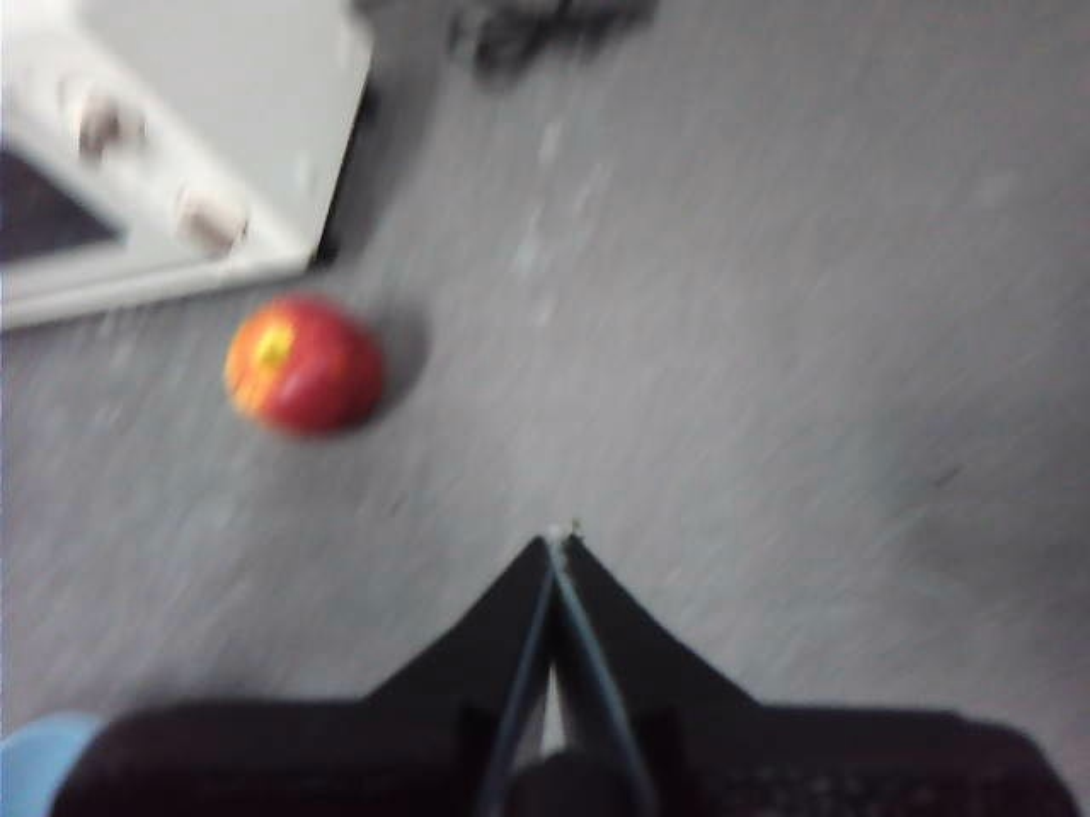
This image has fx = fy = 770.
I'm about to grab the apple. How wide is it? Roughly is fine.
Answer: about 8 centimeters
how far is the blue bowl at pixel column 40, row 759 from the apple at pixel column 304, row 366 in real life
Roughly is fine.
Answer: about 21 centimeters
